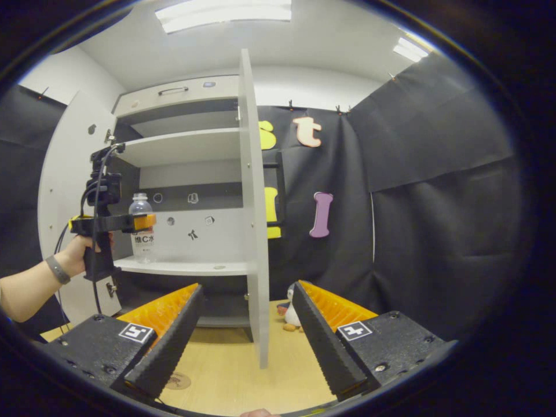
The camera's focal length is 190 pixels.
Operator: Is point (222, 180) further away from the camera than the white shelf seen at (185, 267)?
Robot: yes
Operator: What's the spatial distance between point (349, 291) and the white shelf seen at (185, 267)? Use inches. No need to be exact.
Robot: Best guess: 42 inches.
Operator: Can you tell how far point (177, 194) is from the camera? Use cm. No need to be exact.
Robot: About 72 centimeters from the camera.
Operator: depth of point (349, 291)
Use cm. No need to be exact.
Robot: It's 108 centimeters away.
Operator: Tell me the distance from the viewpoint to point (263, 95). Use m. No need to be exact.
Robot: It's 1.16 meters away.
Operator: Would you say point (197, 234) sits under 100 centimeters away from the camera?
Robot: yes
